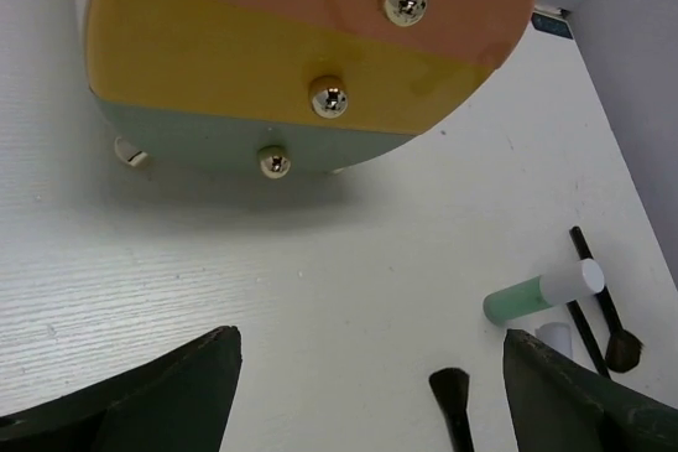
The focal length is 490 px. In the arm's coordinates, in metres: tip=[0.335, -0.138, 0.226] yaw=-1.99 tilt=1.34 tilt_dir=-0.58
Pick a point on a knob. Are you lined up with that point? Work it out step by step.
Knob: at (405, 1)
Going straight down, the gripper lands at: (195, 417)
Offset right in the image ≈ 0.011 m
Offset up in the image ≈ 0.152 m
Image right, in the arm's axes = (cos(yaw), sin(yaw)) = (cos(-1.99), sin(-1.99)) = (-0.407, -0.913)
Image up, in the arm's axes = (-sin(yaw), cos(yaw)) = (0.913, -0.407)
Move = offset right * image right + offset up * image up = 0.011 * (-0.407, -0.913) + 0.152 * (0.913, -0.407) = (0.134, -0.072) m
New position = tip + move = (0.335, -0.138) + (0.134, -0.072) = (0.469, -0.210) m
Length of the move = sqrt(0.134^2 + (-0.072)^2) = 0.152 m
Lined up (within 0.02 m)? 0.152 >= 0.02, so no
